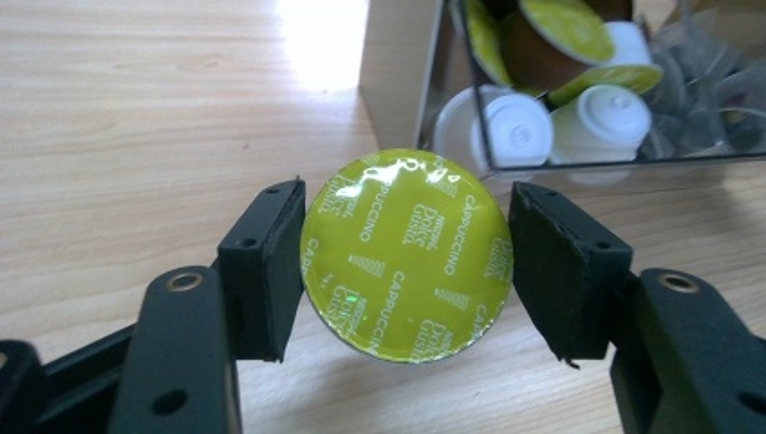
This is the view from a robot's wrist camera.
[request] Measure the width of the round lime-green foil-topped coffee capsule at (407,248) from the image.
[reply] 4.8 cm.
